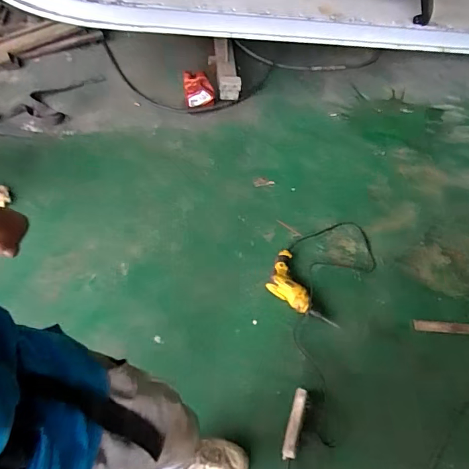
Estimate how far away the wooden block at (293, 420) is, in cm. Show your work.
Edges: (302, 388), (287, 460)
Physical span ≈ 20.5 cm
Span in pixels = sqrt((302 - 287)^2 + (460 - 388)^2) = 74 px
Focal length ≈ 420 px
Depth = focal length * physical span / span in pixels = 420 * 20.5 / 74 = 116.4 cm
